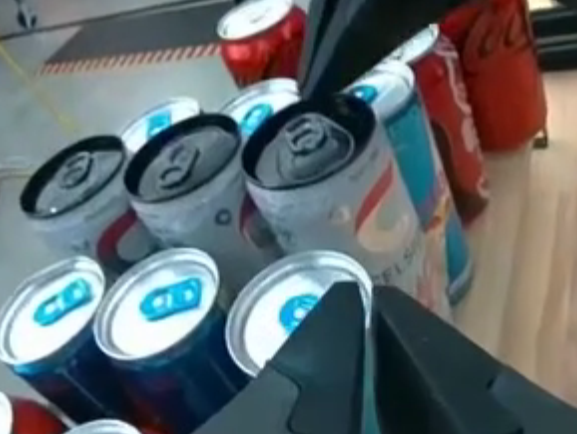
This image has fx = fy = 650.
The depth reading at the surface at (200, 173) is 26 cm.
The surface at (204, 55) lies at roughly 285 cm from the camera.
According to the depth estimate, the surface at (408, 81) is 28 cm from the camera.
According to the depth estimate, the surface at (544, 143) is 48 cm from the camera.
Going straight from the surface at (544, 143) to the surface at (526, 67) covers 11 cm.
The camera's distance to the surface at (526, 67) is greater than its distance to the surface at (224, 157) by 13 cm.
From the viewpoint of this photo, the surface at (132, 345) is 23 cm away.
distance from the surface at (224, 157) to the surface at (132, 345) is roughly 8 cm
